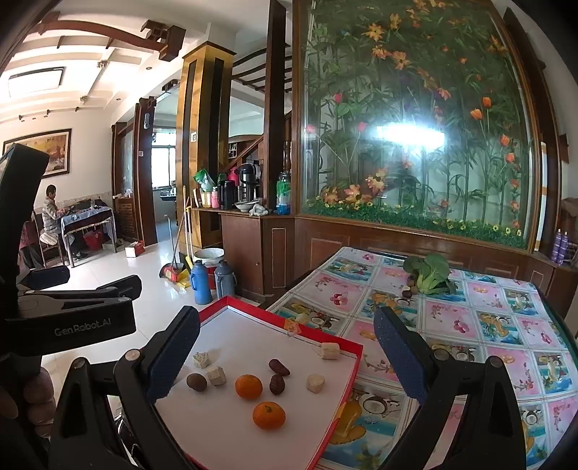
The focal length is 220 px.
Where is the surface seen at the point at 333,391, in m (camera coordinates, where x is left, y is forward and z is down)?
(-0.061, 0.240, 0.190)

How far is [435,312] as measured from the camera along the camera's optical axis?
15.69 inches

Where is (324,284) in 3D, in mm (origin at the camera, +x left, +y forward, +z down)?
(-93, 533, 98)

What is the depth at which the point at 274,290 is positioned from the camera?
176.8 cm

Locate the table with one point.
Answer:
[480,318]

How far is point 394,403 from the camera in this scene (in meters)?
0.21

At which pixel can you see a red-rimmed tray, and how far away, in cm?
(346, 342), 30.7 cm

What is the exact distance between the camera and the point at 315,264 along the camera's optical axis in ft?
5.32

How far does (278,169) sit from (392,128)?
91.7 cm

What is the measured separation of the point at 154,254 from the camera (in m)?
2.82

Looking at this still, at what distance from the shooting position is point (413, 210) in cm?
126.6

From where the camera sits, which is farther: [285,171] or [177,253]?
[177,253]

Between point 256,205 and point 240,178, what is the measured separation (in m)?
0.42

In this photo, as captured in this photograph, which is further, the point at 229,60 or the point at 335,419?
the point at 229,60

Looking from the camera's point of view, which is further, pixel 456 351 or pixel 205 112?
pixel 205 112

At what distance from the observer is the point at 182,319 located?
9.4 centimetres

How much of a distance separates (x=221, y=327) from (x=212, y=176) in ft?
6.57

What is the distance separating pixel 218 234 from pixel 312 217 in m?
1.12

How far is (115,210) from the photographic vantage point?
3452 mm
